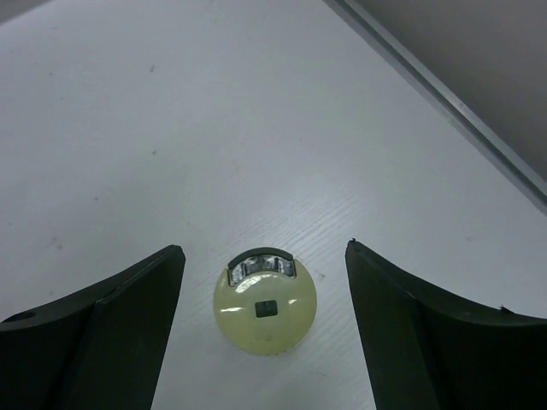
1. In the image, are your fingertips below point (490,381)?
no
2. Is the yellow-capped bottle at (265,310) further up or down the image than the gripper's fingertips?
down
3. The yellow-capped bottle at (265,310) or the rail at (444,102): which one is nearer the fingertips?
the yellow-capped bottle
